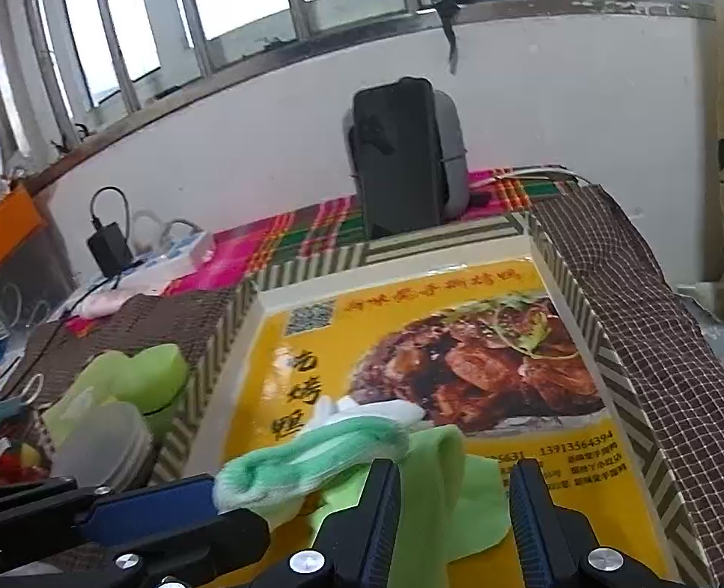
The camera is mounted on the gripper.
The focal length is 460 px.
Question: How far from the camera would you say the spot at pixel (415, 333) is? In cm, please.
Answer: roughly 29 centimeters

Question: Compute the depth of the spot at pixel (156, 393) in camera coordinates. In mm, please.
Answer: roughly 249 millimeters

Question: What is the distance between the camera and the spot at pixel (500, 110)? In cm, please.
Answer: roughly 53 centimeters

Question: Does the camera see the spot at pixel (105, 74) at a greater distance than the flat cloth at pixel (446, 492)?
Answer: yes

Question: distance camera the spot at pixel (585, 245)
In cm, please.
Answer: roughly 32 centimeters

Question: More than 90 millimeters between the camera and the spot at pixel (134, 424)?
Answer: yes

